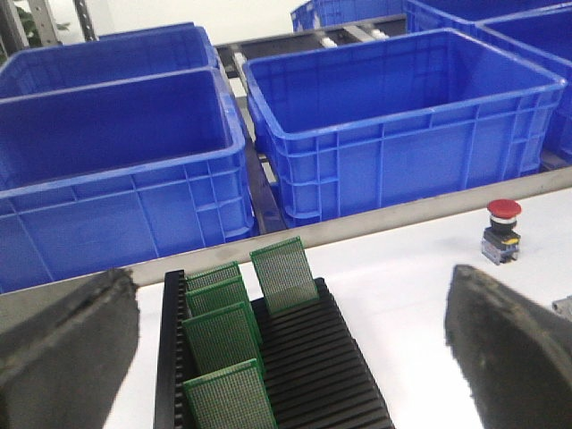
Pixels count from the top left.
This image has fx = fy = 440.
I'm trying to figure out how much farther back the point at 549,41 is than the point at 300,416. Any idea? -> 539 mm
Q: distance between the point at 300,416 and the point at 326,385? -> 35 mm
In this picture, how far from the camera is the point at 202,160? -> 533 mm
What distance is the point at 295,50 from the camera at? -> 1437 mm
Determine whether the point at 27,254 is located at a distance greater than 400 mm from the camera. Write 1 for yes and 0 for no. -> 1
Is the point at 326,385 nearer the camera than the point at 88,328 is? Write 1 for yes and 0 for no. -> 0
